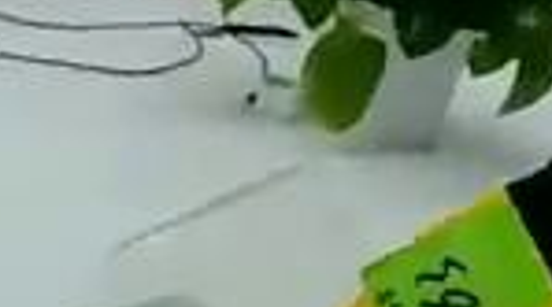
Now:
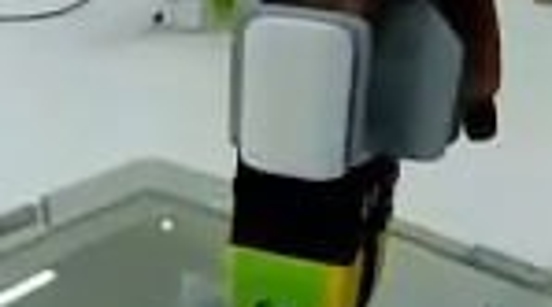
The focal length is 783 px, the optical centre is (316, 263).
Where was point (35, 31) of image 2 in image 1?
[122, 89]
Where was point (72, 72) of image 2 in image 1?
[147, 149]
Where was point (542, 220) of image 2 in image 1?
out of view
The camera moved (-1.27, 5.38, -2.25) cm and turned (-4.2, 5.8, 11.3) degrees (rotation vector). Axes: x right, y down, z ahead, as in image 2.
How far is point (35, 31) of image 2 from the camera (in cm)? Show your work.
Same point in image 1: (122, 89)
Lens distortion: too large to triangulate
Depth ~ 68.7 cm
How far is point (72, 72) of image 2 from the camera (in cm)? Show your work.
Same point in image 1: (147, 149)
Lens distortion: too large to triangulate
Depth ~ 57.4 cm
